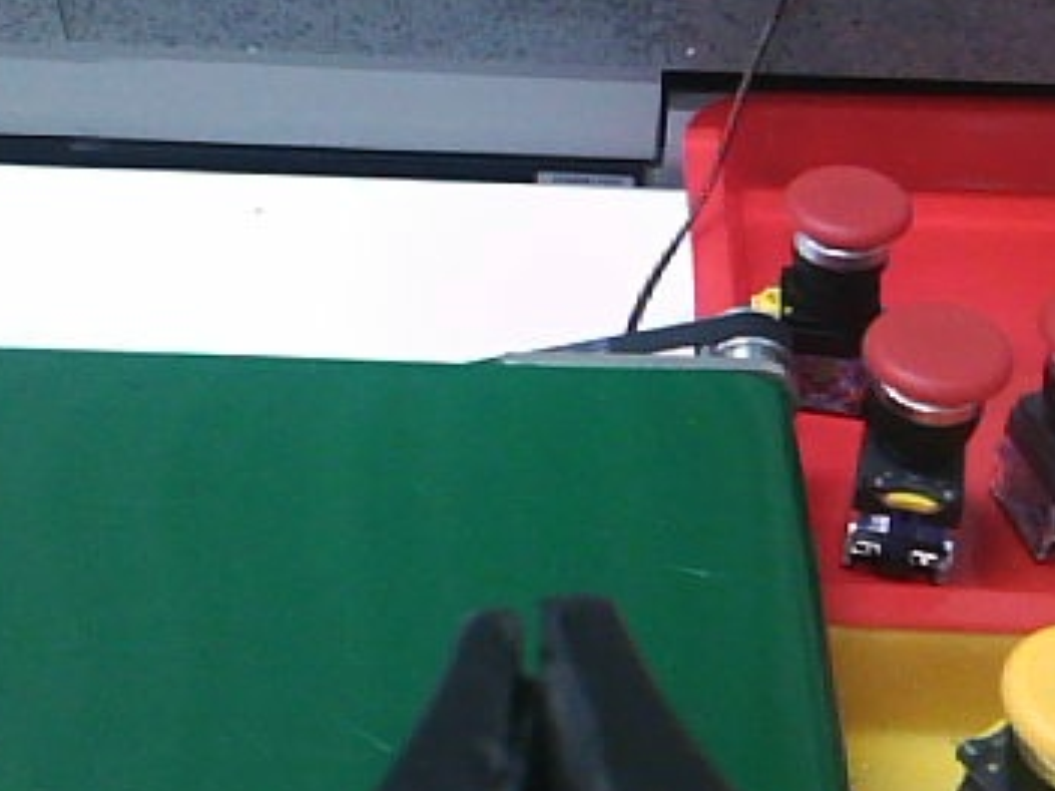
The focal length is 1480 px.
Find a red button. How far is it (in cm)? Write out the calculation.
Location: (936, 353)
Edge pixels: (864, 356), (1011, 356)
Span in pixels = 1011 - 864 = 147 px
Actual span: about 3.7 cm
Distance = focal length * actual span / span in pixels = 1480 * 3.7 / 147 = 37.3 cm
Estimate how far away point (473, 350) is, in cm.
50.4
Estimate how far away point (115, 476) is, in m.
0.359
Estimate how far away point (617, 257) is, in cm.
54.4
